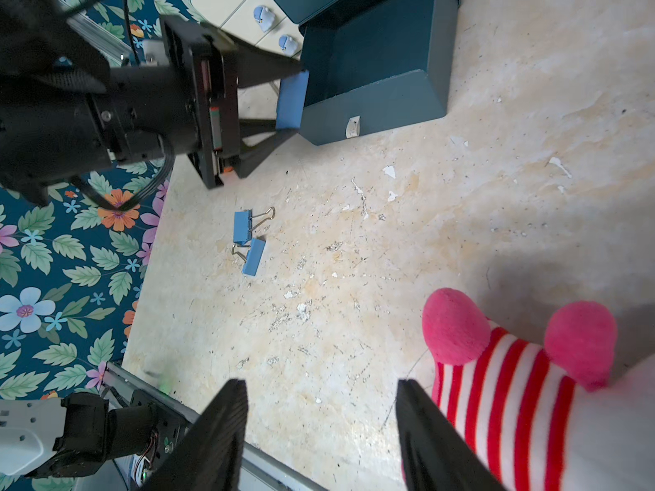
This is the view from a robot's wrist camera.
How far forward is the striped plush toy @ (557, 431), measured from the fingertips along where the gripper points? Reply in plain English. Along the gripper's pointing direction, the striped plush toy @ (557, 431) lies ahead of the fingertips by 15 mm.
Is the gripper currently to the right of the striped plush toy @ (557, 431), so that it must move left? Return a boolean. false
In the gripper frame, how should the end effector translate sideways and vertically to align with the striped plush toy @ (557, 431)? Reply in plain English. In the gripper's own frame, pointing the fingers straight at the striped plush toy @ (557, 431) calls for a shift of 109 mm right and 44 mm down.
